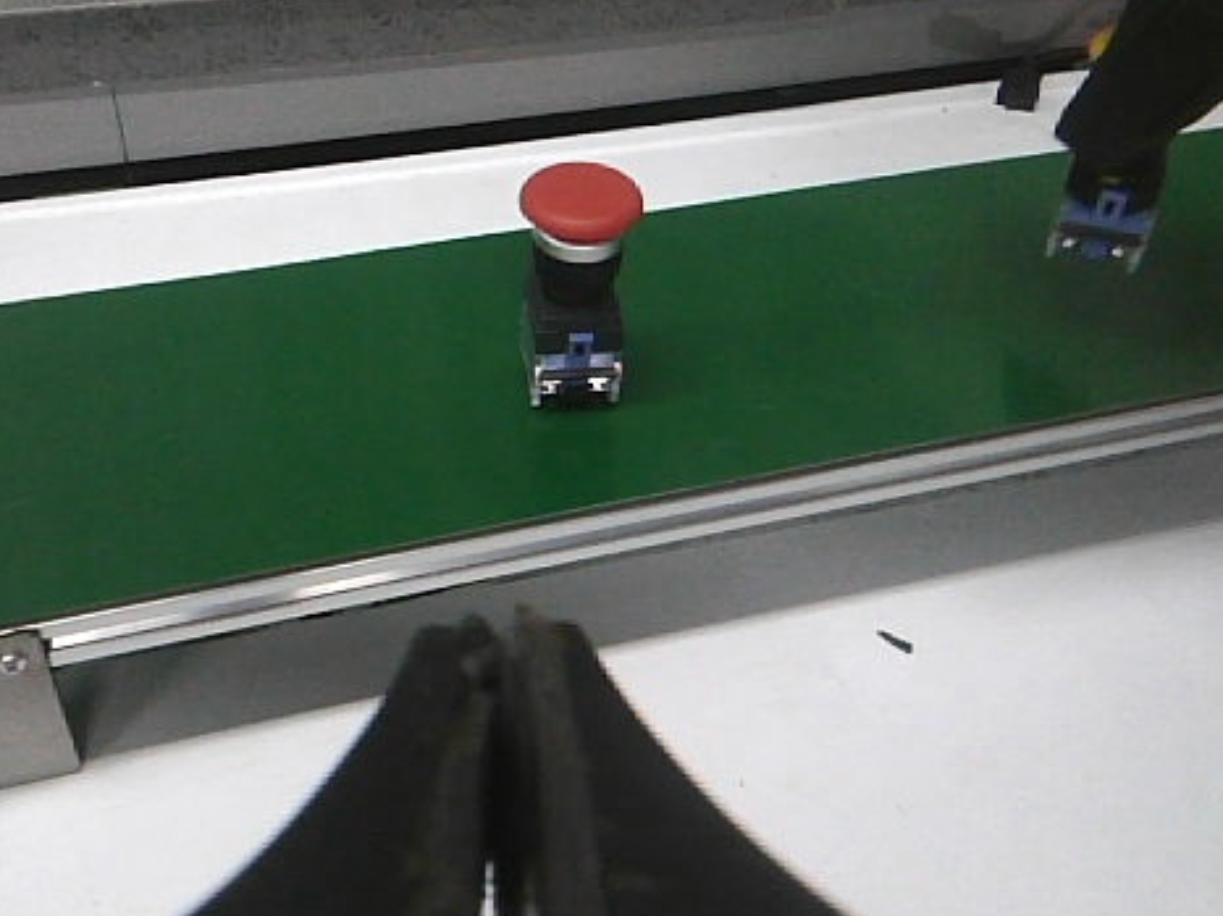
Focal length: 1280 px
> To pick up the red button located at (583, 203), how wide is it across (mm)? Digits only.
36
